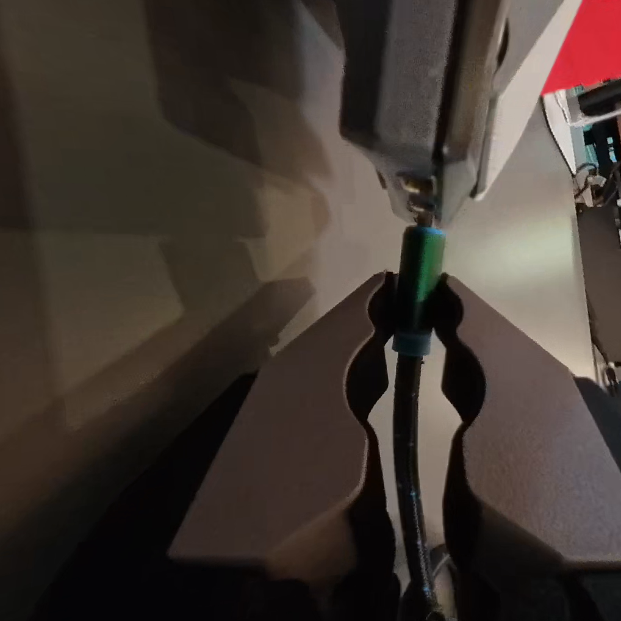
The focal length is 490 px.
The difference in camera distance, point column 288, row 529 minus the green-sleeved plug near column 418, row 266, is -0.050m.
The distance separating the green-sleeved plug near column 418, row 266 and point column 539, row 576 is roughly 0.076m.
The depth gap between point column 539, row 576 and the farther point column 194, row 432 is 0.031m.
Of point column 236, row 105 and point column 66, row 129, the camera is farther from point column 236, row 105.
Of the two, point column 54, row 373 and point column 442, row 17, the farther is point column 54, row 373.
